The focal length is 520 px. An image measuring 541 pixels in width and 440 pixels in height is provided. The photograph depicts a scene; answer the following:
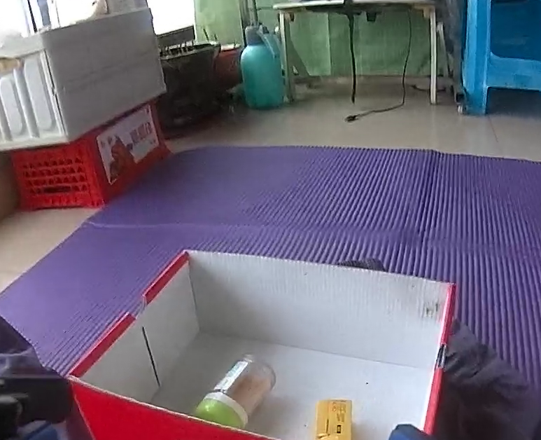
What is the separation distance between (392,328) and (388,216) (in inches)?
15.11

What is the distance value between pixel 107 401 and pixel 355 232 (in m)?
0.52

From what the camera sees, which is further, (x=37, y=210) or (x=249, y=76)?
(x=249, y=76)

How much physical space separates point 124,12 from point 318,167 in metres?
0.57

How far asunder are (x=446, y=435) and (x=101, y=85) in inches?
36.99

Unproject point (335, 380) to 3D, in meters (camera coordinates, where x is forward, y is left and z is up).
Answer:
(0.504, -0.067, -0.159)

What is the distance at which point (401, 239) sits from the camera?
781 millimetres

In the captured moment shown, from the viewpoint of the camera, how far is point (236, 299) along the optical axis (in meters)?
0.55

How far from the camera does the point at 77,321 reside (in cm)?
65.8

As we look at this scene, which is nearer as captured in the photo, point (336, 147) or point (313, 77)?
point (336, 147)

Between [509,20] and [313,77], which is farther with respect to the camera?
[313,77]

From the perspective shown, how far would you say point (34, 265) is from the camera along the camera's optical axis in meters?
0.83

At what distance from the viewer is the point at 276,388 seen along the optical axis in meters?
0.50

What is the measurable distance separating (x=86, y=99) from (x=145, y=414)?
809 millimetres

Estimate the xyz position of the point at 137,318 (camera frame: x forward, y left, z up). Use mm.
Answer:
(466, 123, -90)

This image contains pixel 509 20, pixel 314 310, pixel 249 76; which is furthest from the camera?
pixel 249 76

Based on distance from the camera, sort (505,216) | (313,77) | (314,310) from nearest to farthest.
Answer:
(314,310)
(505,216)
(313,77)

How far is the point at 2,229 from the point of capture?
3.380 ft

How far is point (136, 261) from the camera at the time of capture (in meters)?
0.80

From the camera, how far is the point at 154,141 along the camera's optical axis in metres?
1.28

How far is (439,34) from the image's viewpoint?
4.961 ft

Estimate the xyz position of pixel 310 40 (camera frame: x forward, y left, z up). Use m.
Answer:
(1.950, -0.161, 0.703)

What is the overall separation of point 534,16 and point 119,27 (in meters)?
1.17
